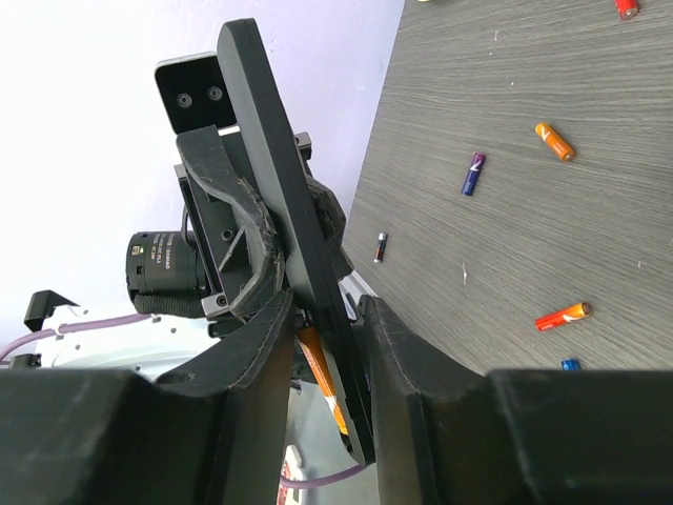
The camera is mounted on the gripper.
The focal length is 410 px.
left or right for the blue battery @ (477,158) right
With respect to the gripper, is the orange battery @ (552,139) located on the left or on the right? right
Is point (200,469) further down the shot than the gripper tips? yes
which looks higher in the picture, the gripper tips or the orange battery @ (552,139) the orange battery @ (552,139)
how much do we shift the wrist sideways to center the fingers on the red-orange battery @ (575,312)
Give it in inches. 6.7 in to the right
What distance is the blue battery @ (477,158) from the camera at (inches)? approximately 15.9 in
